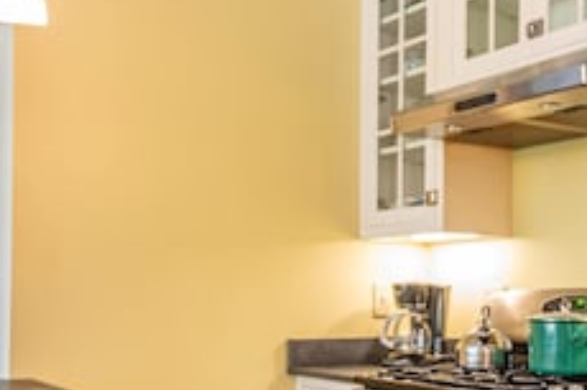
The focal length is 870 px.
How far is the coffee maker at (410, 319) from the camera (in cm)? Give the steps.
Opposite edges: (415, 281), (415, 357)
Physical size ≈ 27.6 cm
Apparent size = 357 − 281 = 76 px
Distance from the camera = focal length × physical size ÷ apparent size = 870 × 27.6 ÷ 76 = 315.9 cm
